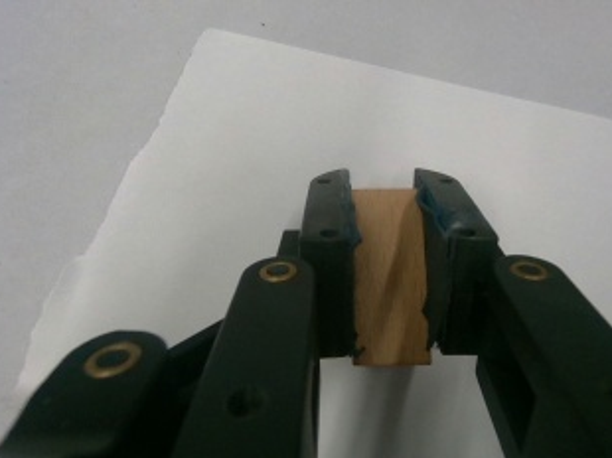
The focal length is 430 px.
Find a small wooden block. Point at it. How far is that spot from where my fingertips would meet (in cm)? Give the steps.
Where the fingertips would meet: pixel (378, 218), depth ~ 10.8 cm
Small wooden block: pixel (389, 275), depth ~ 9.4 cm
Forward = object depth - fingertip depth = 9.4 - 10.8 = -1.4 cm
Right of the fingertips ~ 0.2 cm
Down from the fingertips ~ 1.3 cm
Straight-line distance = sqrt(forward**2 + right**2 + down**2) = sqrt((-1.4)**2 + 0.2**2 + 1.3**2) = 1.9 cm
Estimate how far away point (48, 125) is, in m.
0.118
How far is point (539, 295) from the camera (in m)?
0.071
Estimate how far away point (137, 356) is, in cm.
6.1
